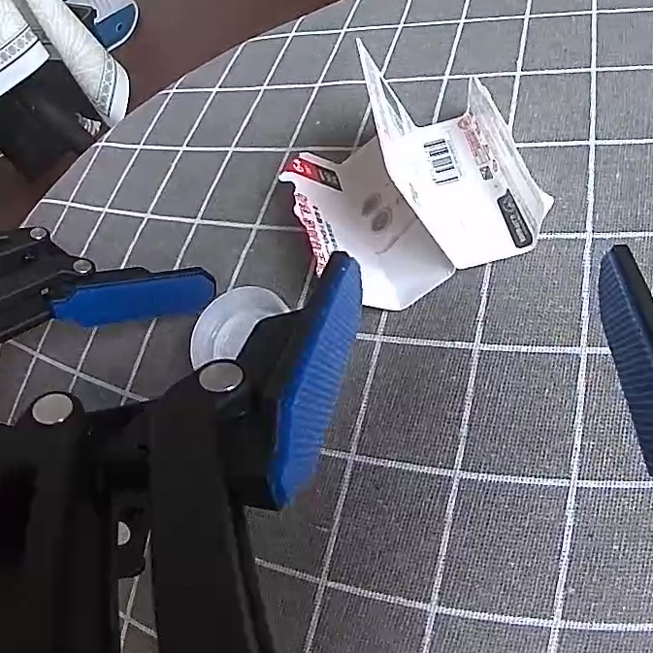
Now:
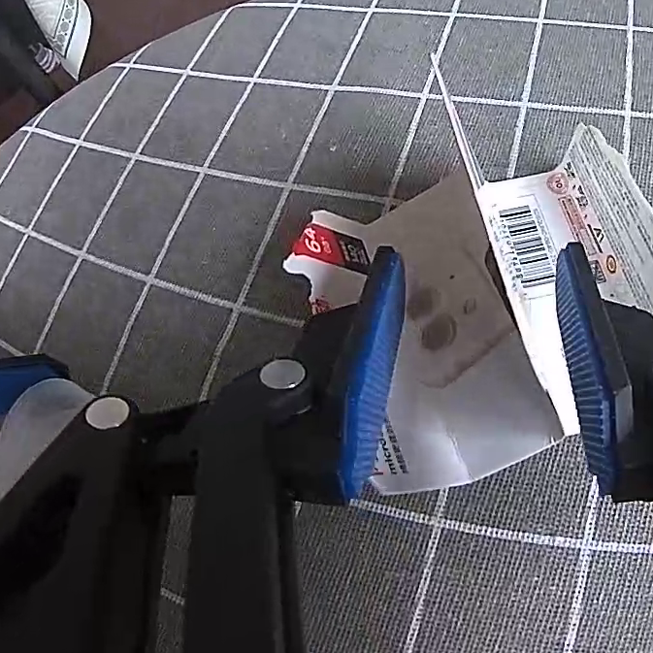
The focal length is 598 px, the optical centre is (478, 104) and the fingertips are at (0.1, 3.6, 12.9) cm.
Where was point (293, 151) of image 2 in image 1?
[293, 135]
